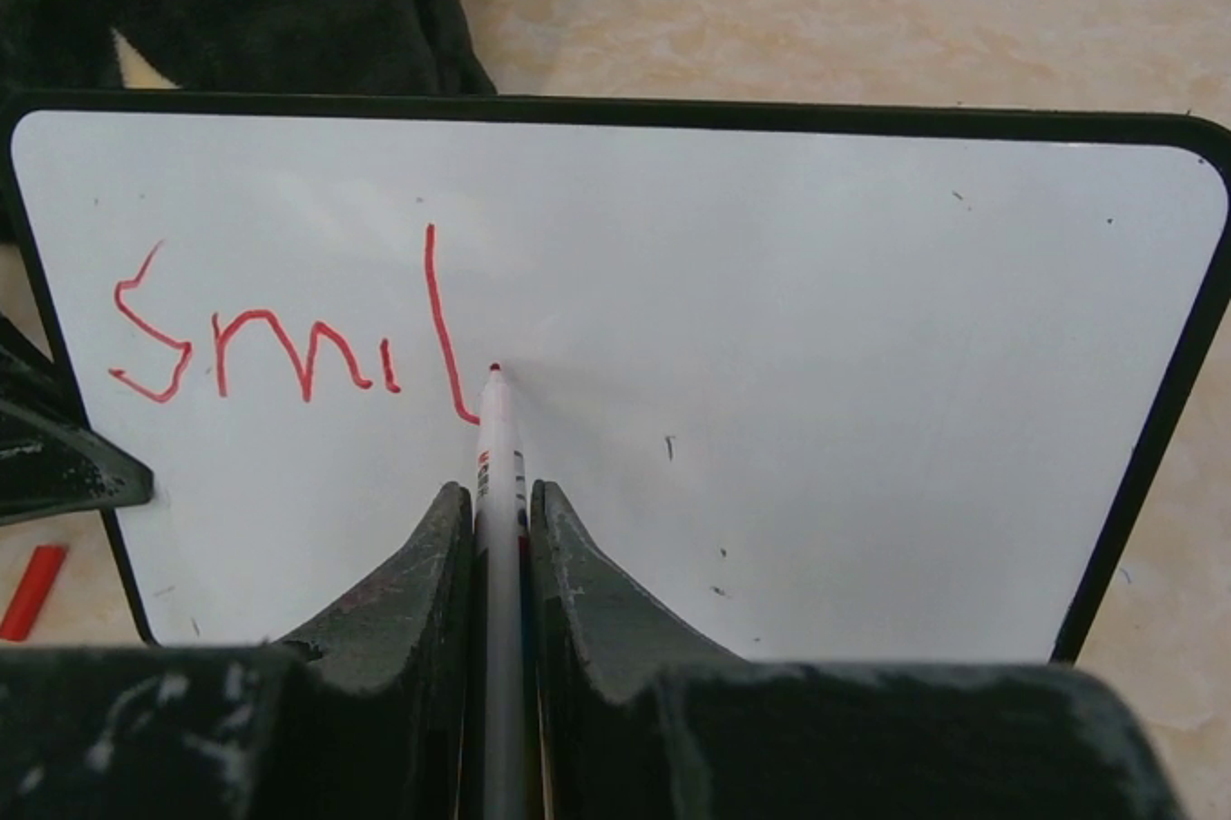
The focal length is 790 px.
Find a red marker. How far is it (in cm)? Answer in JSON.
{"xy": [46, 558], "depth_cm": 34.7}
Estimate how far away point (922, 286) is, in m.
0.172
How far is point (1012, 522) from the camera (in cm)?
18.9
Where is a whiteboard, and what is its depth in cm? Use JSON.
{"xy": [830, 314], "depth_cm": 18.0}
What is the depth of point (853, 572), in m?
0.207
